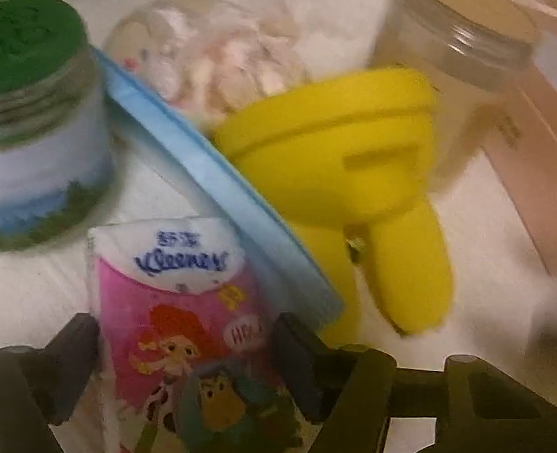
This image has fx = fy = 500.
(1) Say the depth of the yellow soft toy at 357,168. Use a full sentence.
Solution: The yellow soft toy at 357,168 sits 16.1 cm from the camera.
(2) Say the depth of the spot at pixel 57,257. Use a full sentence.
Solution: The spot at pixel 57,257 sits 18.0 cm from the camera.
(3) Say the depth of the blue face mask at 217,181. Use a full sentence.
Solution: The blue face mask at 217,181 sits 15.3 cm from the camera.
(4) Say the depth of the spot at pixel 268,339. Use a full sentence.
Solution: The spot at pixel 268,339 sits 13.6 cm from the camera.
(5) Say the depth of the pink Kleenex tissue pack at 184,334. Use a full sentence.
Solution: The pink Kleenex tissue pack at 184,334 sits 12.8 cm from the camera.
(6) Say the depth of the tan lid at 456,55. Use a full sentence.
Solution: The tan lid at 456,55 sits 19.2 cm from the camera.
